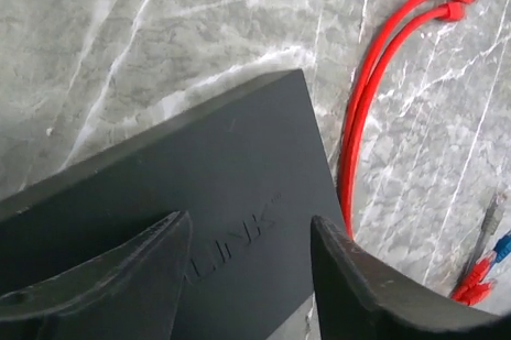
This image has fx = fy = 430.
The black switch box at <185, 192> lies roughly 0.9 inches from the fingertips.
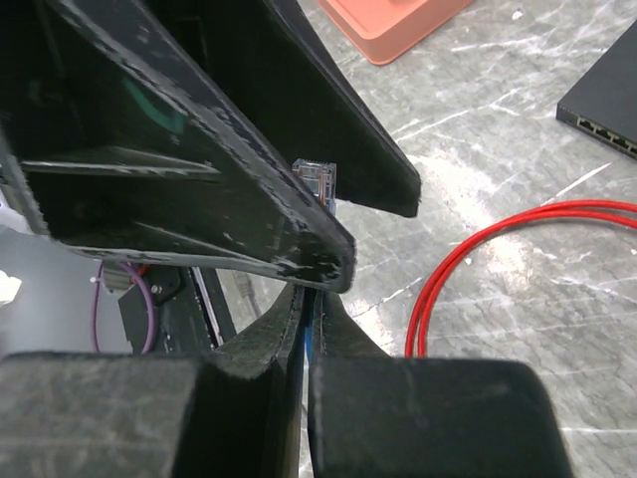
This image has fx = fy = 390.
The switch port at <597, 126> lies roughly 11.8 inches from the fingertips.
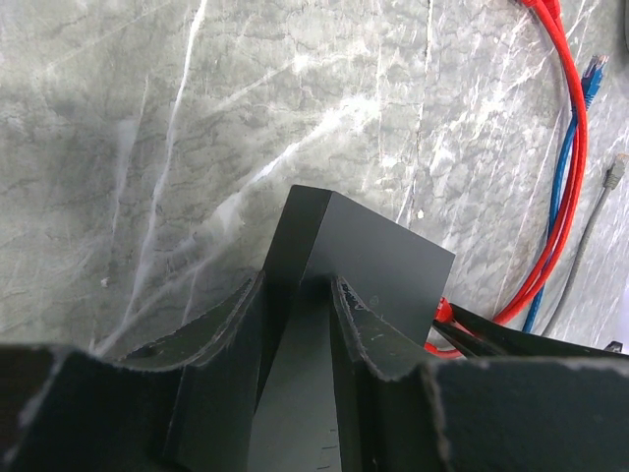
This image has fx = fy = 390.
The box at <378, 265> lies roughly 1.5 inches from the fingertips.
